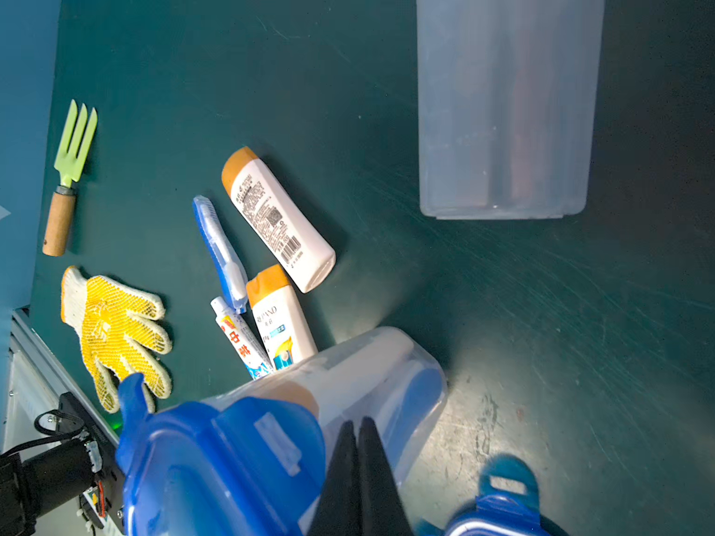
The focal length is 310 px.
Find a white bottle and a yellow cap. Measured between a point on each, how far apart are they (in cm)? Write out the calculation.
White bottle: at (305, 254), depth ≈ 22.3 cm
Yellow cap: at (242, 156), depth ≈ 25.3 cm
Gap in the image plane ≈ 9.2 cm
Depth gap = 25.3 - 22.3 = 3.0 cm
Straight-line distance = √(gap in the image plane² + depth gap²) = √(9.2² + 3.0²) = 9.7 cm
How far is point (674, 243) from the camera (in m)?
0.152
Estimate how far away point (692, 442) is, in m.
0.151
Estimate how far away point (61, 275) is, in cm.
46.6
